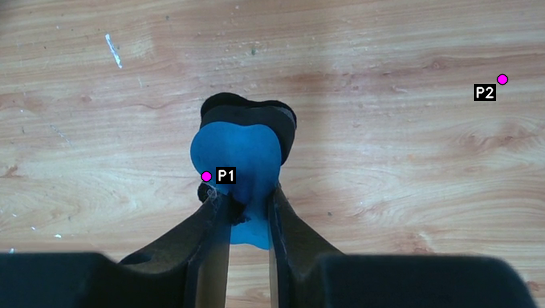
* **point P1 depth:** 4.9 inches.
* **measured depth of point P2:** 8.9 inches.
